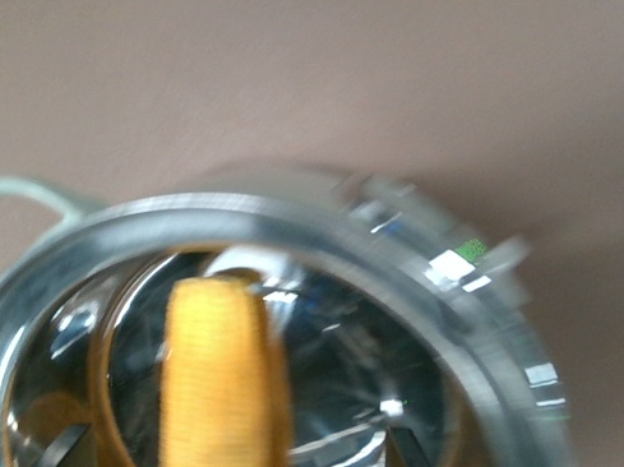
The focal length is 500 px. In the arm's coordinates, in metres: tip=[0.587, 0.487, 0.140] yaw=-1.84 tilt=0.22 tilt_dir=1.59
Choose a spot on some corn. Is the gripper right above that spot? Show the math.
Corn: pixel (217, 425)
Going straight down, the gripper lands at: (251, 426)
Error right in the picture: about -0.011 m
Error up in the picture: about 0.002 m
Picture right, in the arm's axes = (cos(yaw), sin(yaw)) = (cos(-1.84), sin(-1.84)) = (-0.266, -0.964)
Picture up, in the arm's axes = (-sin(yaw), cos(yaw)) = (0.964, -0.266)
Move = error right * picture right + error up * picture up = -0.011 * (-0.266, -0.964) + 0.002 * (0.964, -0.266) = (0.005, 0.010) m
Goal = tip + move = (0.587, 0.487) + (0.005, 0.010) = (0.592, 0.497) m
Length of the move = sqrt(0.005^2 + 0.010^2) = 0.011 m
Lined up (within 0.02 m)? 0.011 < 0.02, so yes
